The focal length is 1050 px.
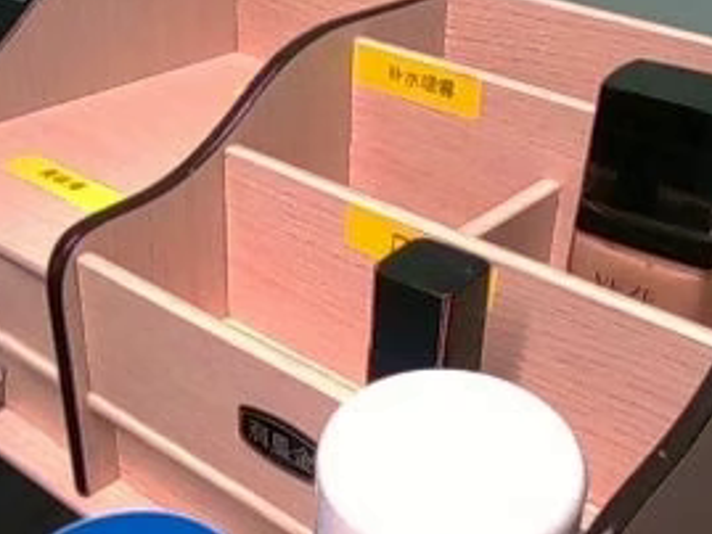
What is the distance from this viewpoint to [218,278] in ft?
1.089

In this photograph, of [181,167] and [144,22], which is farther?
[144,22]

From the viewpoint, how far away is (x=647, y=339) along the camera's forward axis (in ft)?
0.788

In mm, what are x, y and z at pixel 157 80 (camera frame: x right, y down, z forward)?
(-80, -75, 426)

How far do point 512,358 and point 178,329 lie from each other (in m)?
0.086

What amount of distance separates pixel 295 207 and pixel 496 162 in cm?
6.7

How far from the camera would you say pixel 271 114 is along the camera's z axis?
1.072 feet

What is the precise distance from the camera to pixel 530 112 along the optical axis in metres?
0.311

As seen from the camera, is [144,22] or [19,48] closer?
[19,48]

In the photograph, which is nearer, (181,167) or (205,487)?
(205,487)

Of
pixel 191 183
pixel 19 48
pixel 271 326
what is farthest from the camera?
pixel 19 48

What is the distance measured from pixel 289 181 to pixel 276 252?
0.025 metres

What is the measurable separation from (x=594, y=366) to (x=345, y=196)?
8.3 cm

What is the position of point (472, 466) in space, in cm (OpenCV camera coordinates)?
(1.5, 2.6, 13.3)

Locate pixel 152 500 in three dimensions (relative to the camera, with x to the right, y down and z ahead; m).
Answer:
(-0.063, 0.073, 0.320)

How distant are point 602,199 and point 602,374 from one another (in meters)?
0.044

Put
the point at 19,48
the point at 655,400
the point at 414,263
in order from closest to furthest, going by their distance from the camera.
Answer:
the point at 414,263 < the point at 655,400 < the point at 19,48

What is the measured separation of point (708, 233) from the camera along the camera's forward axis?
9.90 inches

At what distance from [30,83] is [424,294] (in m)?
0.228

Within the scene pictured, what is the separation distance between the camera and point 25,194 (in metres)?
0.330

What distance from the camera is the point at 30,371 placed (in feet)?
1.085

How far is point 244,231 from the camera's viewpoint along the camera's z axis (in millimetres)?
322

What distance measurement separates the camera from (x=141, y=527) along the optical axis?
244 mm
